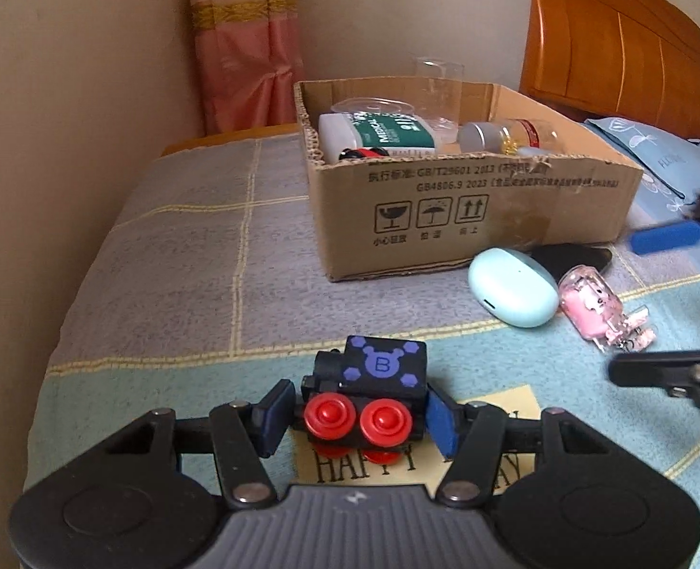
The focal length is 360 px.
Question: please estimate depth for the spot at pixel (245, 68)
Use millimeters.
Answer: Maybe 622 millimeters.

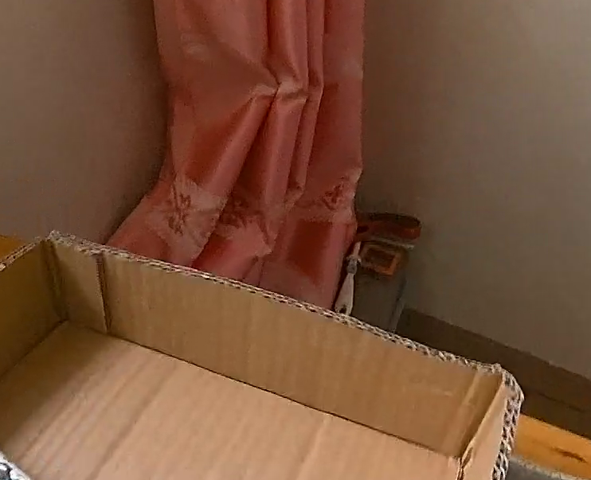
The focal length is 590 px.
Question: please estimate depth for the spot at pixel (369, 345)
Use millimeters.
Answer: Maybe 264 millimeters.

